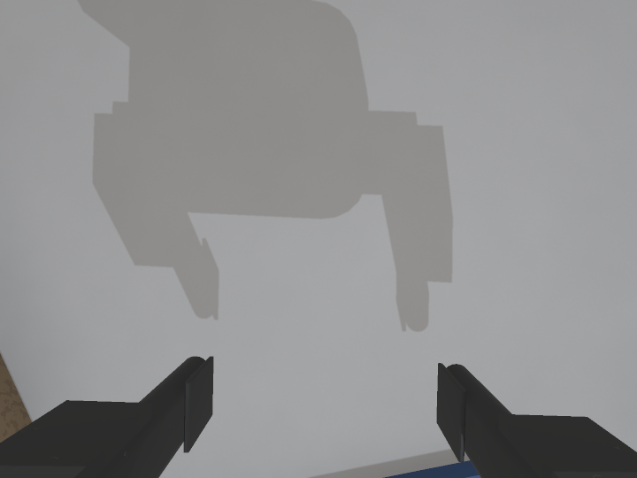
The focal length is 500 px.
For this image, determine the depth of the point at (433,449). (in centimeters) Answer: Roughly 19.3 centimeters.
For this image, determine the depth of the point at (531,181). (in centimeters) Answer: Roughly 19.5 centimeters.
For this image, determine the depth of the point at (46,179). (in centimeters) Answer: Roughly 21.0 centimeters.
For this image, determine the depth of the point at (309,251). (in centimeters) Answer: Roughly 20.0 centimeters.
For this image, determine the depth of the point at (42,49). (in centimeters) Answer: Roughly 21.3 centimeters.
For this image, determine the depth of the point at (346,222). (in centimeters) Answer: Roughly 20.0 centimeters.
